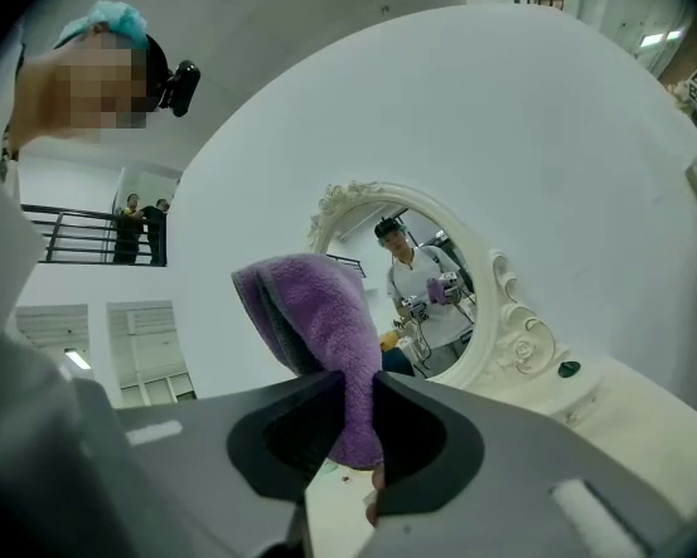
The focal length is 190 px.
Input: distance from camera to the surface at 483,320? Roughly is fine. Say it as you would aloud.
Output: Forty centimetres
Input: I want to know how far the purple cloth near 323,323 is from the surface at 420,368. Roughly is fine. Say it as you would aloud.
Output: Fifty-three centimetres
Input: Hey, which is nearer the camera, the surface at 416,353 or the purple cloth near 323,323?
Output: The purple cloth near 323,323
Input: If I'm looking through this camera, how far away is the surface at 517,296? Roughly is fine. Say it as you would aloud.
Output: Thirty-five centimetres
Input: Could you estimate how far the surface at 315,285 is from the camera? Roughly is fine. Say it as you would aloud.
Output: Eleven centimetres
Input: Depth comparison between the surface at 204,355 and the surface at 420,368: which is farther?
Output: The surface at 204,355
